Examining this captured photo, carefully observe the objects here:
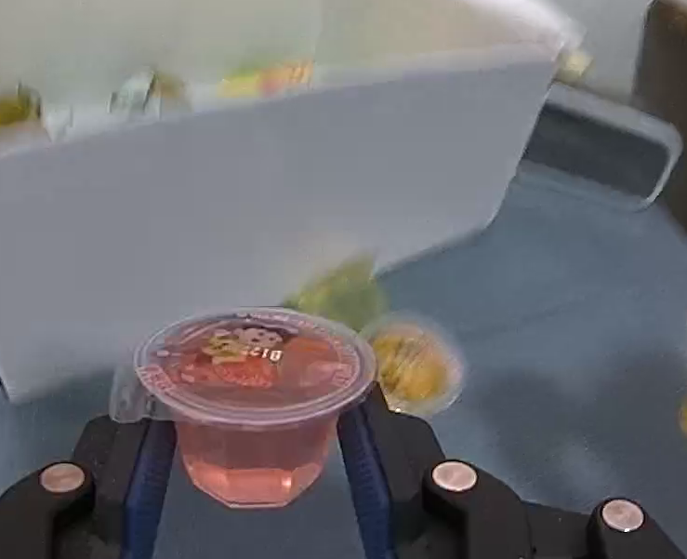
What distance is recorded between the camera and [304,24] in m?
0.396

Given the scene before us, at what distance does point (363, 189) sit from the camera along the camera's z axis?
0.238 metres

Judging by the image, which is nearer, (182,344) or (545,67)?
(182,344)

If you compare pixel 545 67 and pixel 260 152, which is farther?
pixel 545 67

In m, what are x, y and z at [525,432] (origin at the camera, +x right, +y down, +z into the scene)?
(0.084, 0.071, 0.247)

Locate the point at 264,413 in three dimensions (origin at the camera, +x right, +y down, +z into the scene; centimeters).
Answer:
(-1.3, 2.4, 9.8)

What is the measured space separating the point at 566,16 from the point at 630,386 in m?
0.515

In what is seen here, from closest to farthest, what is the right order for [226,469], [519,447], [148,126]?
[226,469], [148,126], [519,447]

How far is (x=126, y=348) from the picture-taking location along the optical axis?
0.217 m

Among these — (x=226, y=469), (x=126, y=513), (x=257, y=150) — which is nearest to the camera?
(x=126, y=513)

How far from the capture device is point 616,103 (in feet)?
1.201

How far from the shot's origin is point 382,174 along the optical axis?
238mm

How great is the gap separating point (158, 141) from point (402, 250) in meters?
0.164

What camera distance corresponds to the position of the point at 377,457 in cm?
9.2

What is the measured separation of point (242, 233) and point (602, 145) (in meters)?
0.290

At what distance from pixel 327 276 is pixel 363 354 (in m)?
0.138

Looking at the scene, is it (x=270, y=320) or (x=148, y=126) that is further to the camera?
(x=148, y=126)

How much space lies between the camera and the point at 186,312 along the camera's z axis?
223 millimetres

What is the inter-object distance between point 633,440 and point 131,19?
1.228 feet

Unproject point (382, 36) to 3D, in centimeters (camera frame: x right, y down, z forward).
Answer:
(3.0, -16.4, 36.5)

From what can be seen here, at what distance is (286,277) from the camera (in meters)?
0.249

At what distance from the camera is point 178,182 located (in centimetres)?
17.4

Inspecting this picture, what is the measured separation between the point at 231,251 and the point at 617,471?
0.204m
